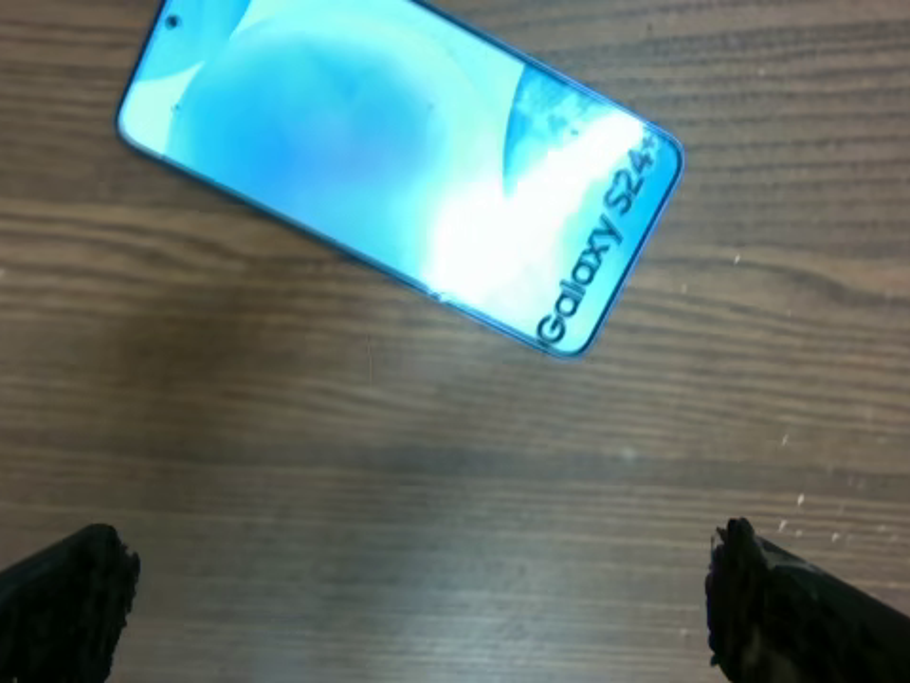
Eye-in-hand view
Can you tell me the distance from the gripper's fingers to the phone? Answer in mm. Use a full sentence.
The separation between the fingertips and the phone measures 133 mm.
